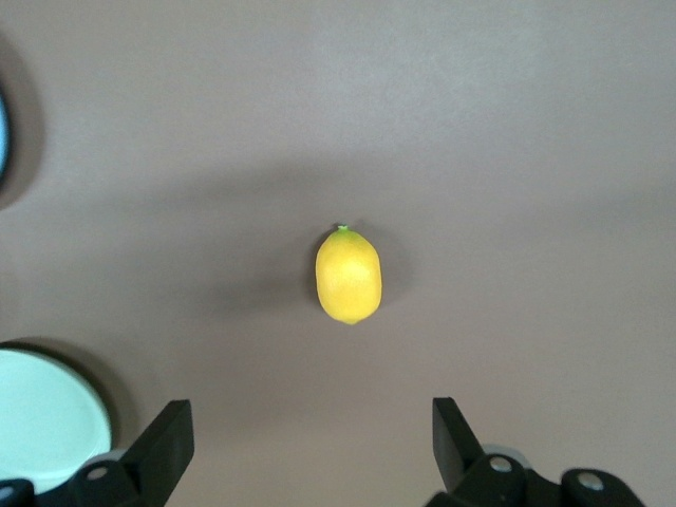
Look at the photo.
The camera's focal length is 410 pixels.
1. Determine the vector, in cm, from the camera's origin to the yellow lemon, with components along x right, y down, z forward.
[0.7, 1.9, 35.3]
